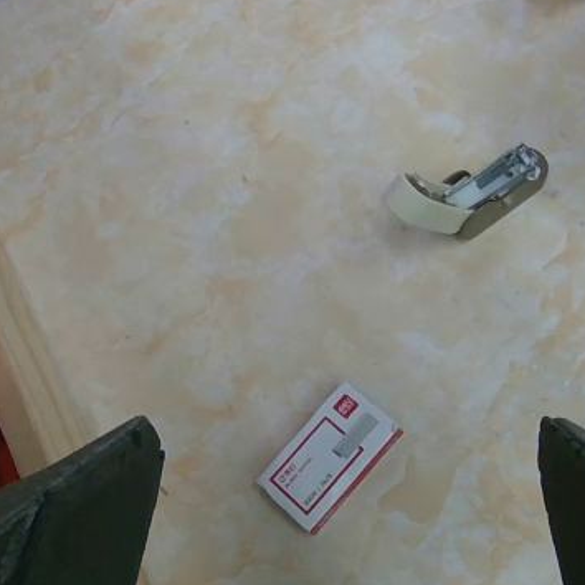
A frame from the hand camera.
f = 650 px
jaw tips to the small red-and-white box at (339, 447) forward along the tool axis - 9 cm
